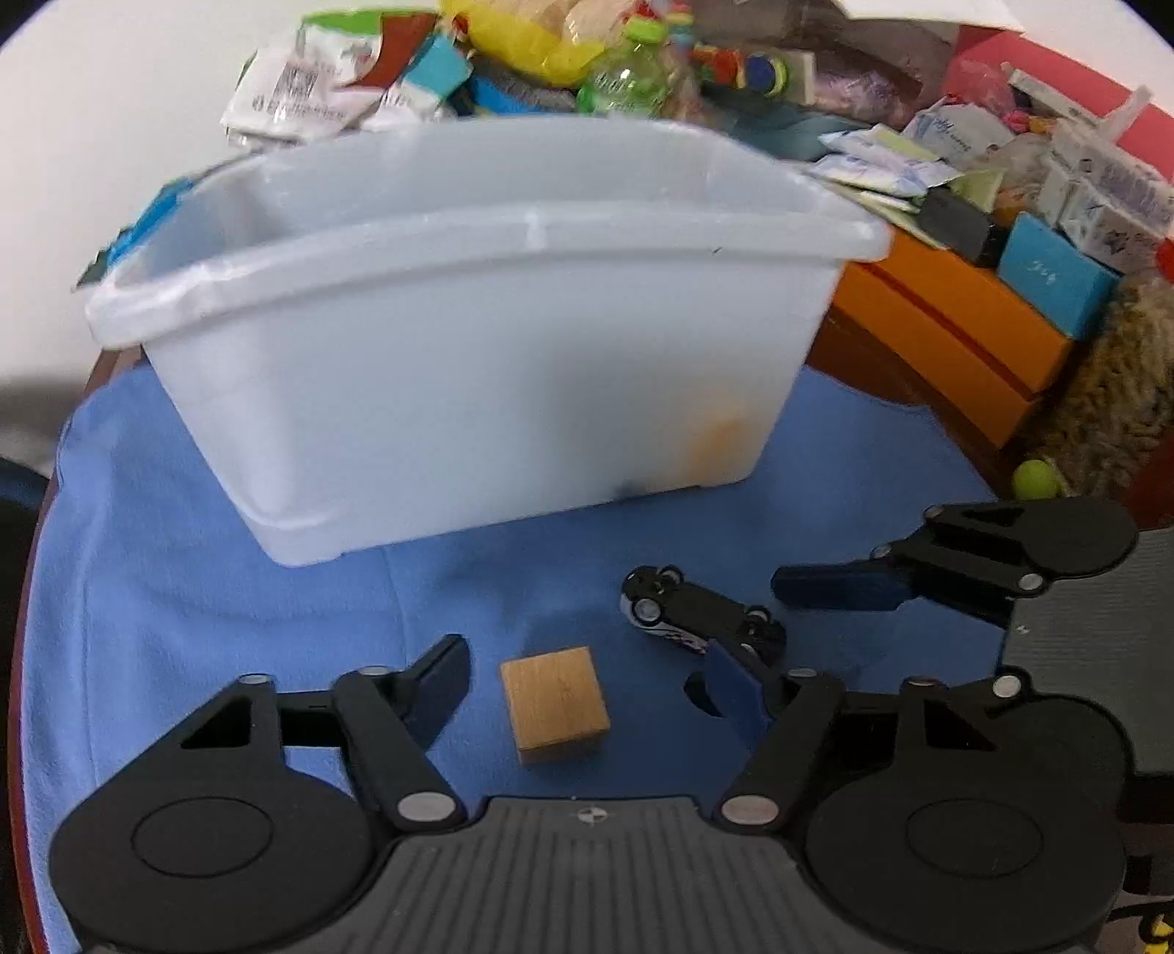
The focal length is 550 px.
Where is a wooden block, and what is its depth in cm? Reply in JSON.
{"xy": [552, 693], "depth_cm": 16.3}
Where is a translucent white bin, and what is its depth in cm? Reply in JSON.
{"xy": [446, 326], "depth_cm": 14.7}
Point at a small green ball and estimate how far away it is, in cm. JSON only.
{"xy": [1037, 481], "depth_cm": 26.6}
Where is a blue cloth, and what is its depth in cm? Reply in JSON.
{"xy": [156, 597], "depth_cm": 18.9}
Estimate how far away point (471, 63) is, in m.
0.352
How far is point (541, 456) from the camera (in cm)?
20.6
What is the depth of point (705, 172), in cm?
25.0
